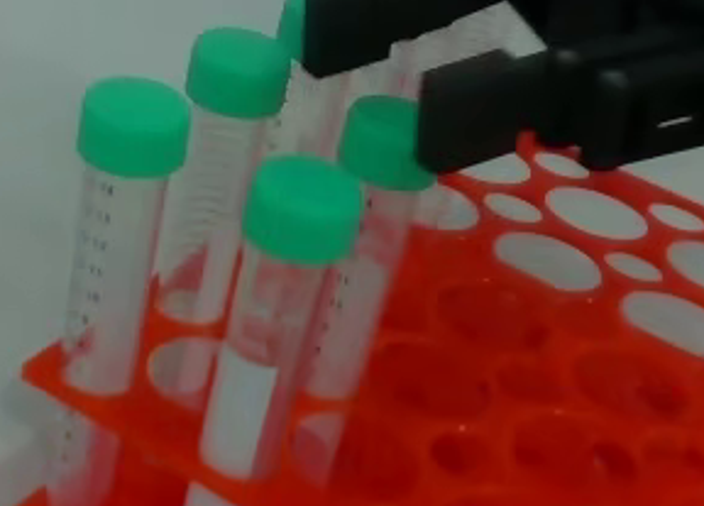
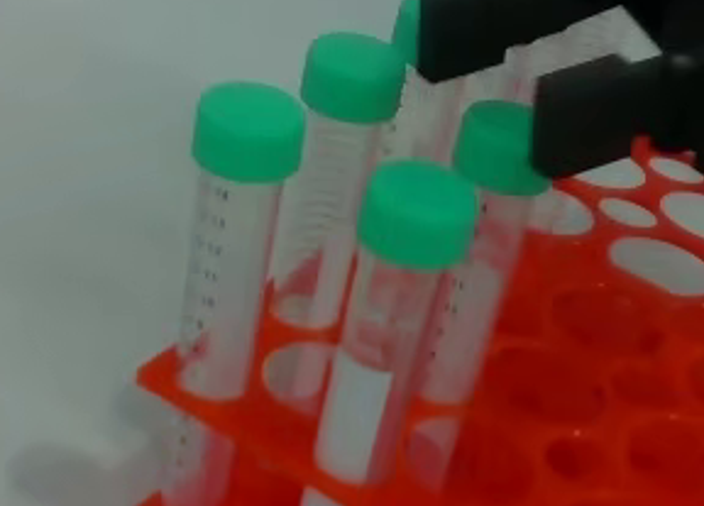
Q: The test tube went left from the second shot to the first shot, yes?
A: Yes
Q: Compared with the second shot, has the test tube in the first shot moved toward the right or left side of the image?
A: Left
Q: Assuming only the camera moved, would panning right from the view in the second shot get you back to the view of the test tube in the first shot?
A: Yes
